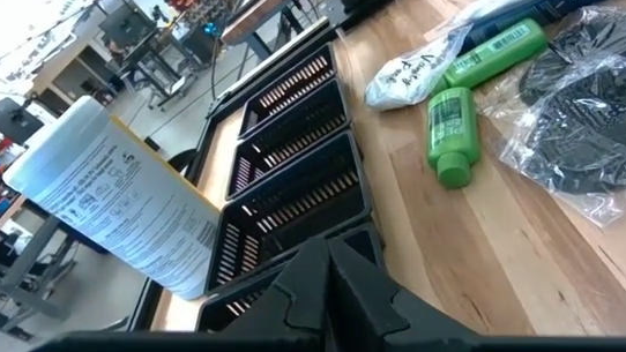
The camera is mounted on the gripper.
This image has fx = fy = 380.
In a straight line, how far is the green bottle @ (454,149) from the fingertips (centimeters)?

20.9

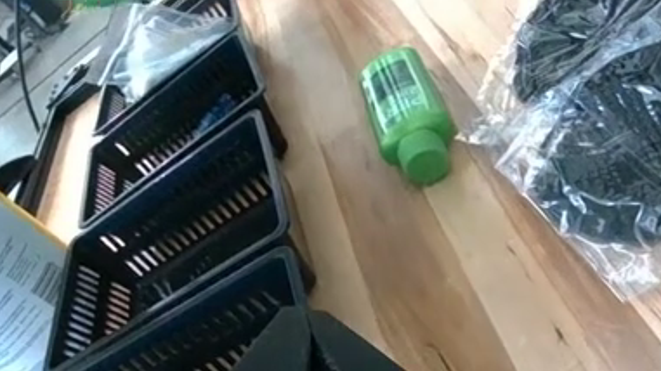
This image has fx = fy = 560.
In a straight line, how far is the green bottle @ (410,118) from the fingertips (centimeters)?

20.6

